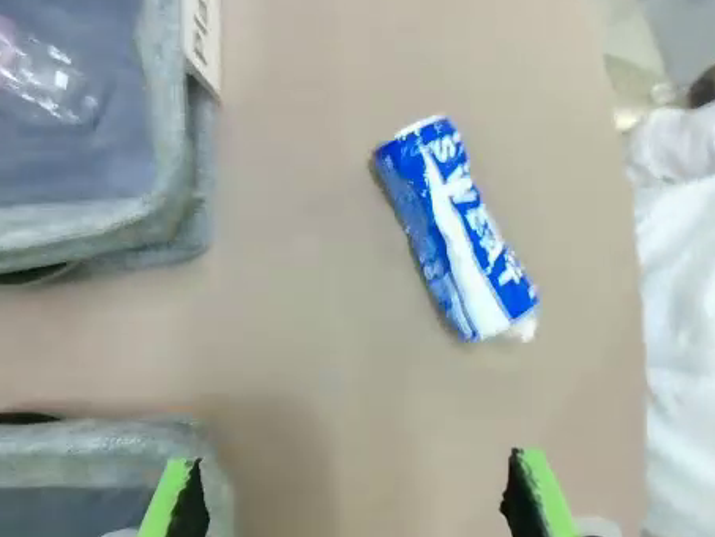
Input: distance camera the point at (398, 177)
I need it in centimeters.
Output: About 31.8 centimeters from the camera.
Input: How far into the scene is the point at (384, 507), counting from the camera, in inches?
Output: It's roughly 12.9 inches from the lens.
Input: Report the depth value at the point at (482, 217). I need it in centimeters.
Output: Estimated at 31.3 centimeters.
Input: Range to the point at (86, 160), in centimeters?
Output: Around 30.5 centimeters.
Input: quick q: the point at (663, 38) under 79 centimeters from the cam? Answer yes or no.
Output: No
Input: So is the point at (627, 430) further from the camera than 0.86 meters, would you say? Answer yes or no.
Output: No
